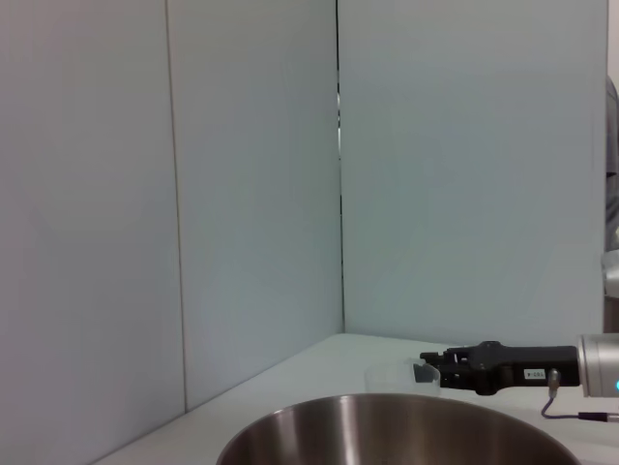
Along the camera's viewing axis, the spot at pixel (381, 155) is 94.5 centimetres out.
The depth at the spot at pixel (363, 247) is 97.9 centimetres.
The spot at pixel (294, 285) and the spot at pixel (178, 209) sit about 27.2 centimetres from each other.
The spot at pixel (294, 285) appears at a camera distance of 86.9 centimetres.
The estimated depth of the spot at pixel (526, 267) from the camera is 85.2 centimetres.
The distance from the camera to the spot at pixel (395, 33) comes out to 91.2 centimetres.
